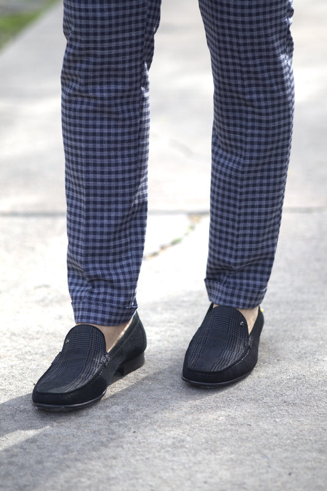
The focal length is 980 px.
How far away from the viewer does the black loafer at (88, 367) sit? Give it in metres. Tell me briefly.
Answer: Roughly 1.88 m.
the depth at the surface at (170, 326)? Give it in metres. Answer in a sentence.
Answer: It's roughly 2.23 m from the lens.
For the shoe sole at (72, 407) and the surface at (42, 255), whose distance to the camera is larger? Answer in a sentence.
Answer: The surface at (42, 255) lies farther out.
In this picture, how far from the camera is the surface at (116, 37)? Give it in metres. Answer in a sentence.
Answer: It's 1.81 m away.
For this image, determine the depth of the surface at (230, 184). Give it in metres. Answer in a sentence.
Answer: Its depth is about 1.97 m.
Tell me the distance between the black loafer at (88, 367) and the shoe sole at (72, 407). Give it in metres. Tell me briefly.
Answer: Straight line: 0.08 m.
